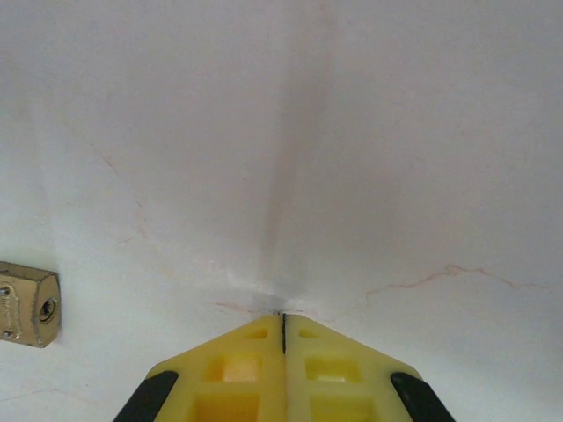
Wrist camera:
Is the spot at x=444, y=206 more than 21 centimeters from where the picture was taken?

No

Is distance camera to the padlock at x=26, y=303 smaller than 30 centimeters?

Yes

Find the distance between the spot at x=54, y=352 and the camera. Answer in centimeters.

About 14.4 centimeters

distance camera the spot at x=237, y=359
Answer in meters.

About 0.071 meters

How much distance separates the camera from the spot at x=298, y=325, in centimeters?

About 8.4 centimeters

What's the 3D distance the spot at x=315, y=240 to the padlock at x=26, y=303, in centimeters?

About 10.6 centimeters

